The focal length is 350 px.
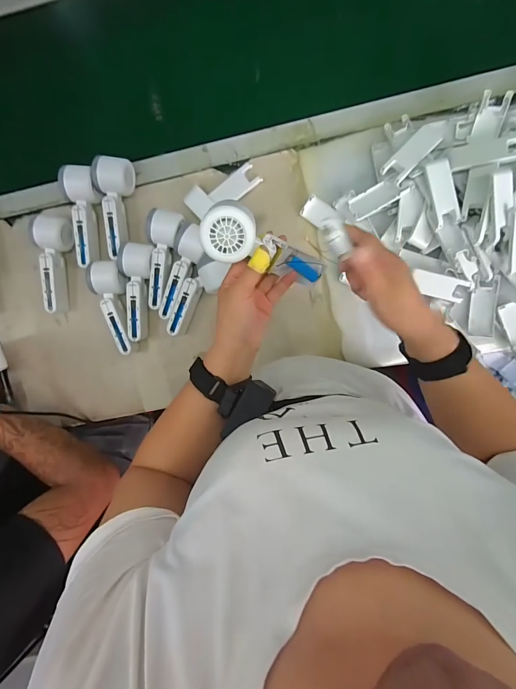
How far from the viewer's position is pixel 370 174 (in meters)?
0.588

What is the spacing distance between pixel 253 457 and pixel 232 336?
14.3cm

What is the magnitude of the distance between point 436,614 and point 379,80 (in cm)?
72.5

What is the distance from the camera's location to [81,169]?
0.578 m

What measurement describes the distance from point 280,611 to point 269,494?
68mm

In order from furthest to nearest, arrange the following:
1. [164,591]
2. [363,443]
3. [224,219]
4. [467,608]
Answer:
[224,219] > [363,443] > [164,591] > [467,608]

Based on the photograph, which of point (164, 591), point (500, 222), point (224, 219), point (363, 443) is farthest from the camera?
point (500, 222)

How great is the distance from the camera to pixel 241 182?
60.0cm

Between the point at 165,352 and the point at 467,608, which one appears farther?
the point at 165,352

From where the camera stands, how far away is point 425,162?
53.9 cm

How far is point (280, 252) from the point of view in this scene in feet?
1.292

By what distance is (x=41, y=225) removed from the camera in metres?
0.584

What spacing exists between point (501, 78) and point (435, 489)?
2.258ft

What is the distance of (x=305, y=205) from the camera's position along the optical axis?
0.594m

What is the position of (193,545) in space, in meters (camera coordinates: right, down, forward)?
(-0.043, 0.132, 0.230)

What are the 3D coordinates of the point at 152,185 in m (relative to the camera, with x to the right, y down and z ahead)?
(-0.187, -0.280, 0.614)

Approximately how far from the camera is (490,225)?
0.515 metres

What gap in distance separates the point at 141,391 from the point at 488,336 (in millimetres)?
614

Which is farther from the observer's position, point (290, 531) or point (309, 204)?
point (309, 204)

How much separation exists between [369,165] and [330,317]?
10.28 inches

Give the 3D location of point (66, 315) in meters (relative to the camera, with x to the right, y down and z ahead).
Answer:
(-0.357, -0.054, 0.646)

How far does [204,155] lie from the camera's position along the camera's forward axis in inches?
24.11

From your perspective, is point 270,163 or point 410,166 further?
point 270,163
